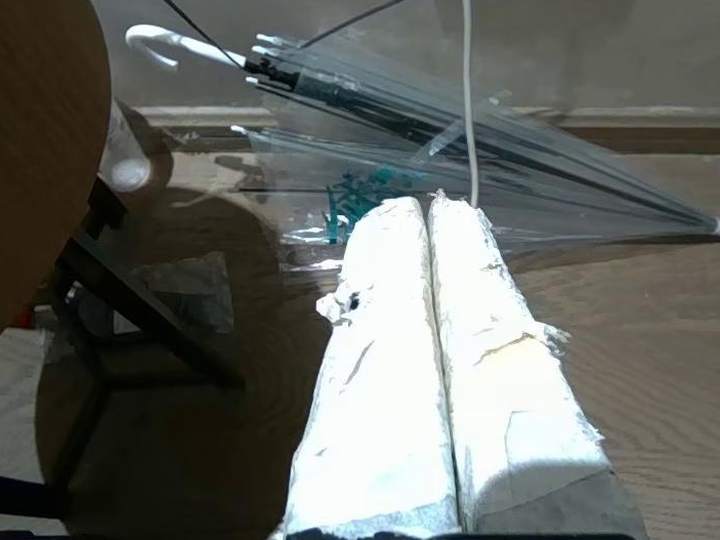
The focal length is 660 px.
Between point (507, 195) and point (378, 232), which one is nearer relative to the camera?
point (378, 232)

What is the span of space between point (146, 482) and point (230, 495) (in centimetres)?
9.4

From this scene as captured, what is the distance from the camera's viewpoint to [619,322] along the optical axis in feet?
2.43

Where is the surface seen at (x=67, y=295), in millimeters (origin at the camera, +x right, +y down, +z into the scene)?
(-340, 30, 767)

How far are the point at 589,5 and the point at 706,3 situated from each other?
0.11 meters

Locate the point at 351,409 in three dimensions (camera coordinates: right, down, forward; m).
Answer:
(-0.001, 0.017, 0.080)

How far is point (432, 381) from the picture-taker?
0.08m

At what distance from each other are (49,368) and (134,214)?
21.0 cm

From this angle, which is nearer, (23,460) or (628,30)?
(628,30)

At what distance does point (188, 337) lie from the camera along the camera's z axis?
22.23 inches

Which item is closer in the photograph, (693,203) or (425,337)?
(425,337)

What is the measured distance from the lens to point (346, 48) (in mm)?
671

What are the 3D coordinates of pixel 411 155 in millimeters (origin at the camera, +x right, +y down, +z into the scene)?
(52, -119, 686)

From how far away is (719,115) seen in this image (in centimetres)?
75.7

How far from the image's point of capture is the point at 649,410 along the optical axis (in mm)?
701

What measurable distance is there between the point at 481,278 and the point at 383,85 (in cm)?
59.9

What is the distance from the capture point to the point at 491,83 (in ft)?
2.42

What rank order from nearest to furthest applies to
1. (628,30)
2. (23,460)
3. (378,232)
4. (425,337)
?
1. (425,337)
2. (378,232)
3. (628,30)
4. (23,460)

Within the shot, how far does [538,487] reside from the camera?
0.235 feet

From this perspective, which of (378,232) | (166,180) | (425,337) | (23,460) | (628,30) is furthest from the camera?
(166,180)

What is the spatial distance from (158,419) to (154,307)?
0.965 feet

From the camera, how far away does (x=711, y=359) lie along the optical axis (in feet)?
2.35

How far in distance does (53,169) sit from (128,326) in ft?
1.57
